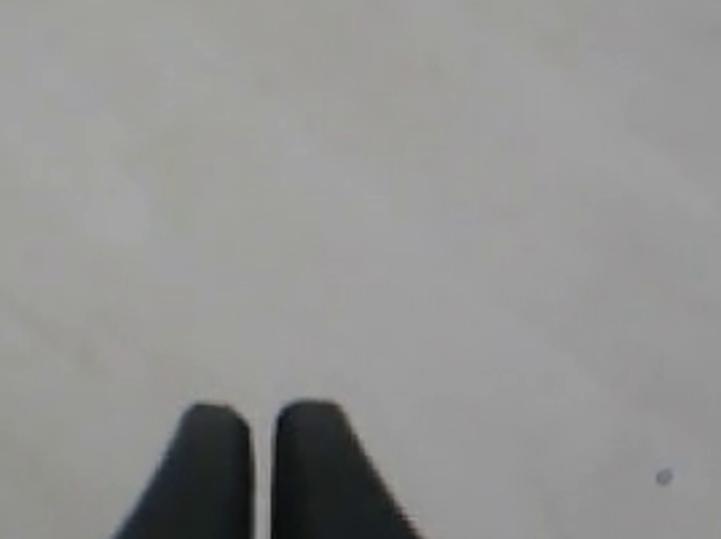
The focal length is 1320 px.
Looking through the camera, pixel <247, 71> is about 0.484 metres away.
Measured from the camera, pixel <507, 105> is 0.462 metres away.
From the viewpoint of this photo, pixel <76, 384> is 0.429 metres away.
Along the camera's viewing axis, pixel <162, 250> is 0.450 metres out.
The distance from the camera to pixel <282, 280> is 0.439 metres.
